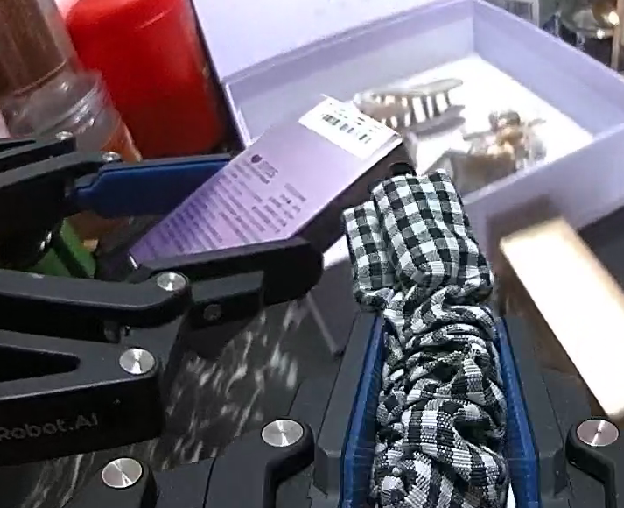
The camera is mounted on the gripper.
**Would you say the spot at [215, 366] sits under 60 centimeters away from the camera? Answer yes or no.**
yes

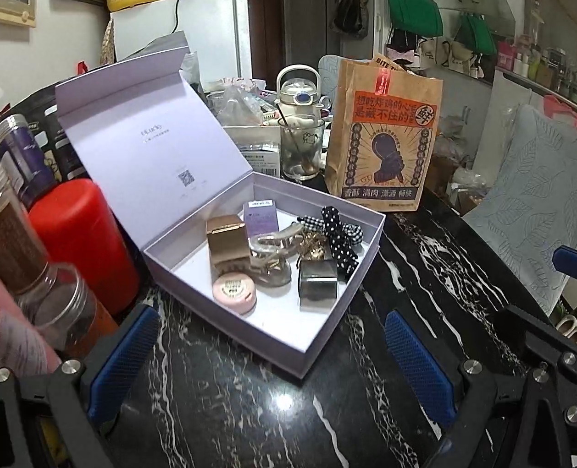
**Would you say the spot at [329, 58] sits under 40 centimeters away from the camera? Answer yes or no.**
no

